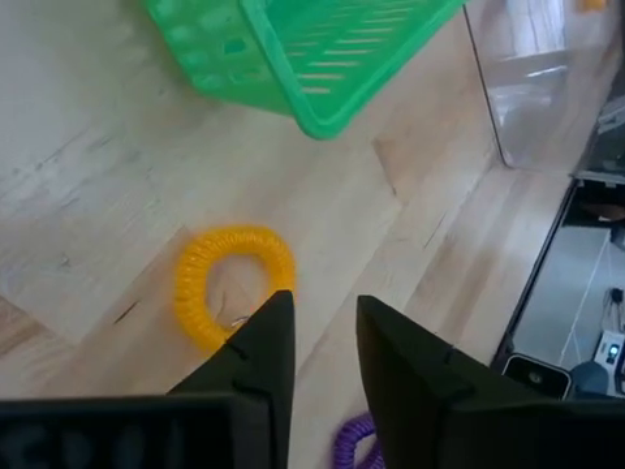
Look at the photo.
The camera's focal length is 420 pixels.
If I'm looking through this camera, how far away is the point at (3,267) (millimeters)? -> 104
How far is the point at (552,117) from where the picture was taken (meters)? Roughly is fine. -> 0.36
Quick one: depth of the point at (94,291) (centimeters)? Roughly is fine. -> 12
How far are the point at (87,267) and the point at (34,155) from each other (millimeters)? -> 33
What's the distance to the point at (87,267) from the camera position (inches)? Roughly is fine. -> 5
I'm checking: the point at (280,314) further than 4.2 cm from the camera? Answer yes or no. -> Yes.
